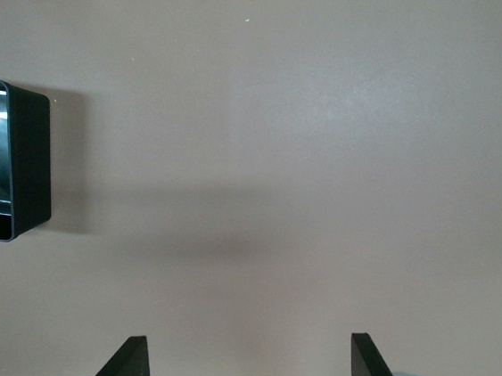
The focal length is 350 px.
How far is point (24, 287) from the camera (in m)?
0.668
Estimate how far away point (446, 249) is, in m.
0.616
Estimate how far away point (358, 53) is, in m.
0.550
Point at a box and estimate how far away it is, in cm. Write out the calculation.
Position in the image: (26, 165)
Endpoints: (18, 87), (18, 235)
Apparent size = 235 - 87 = 148 px
Actual size ~ 22.7 cm
Distance = focal length * actual size / apparent size = 350 * 22.7 / 148 = 53.7 cm
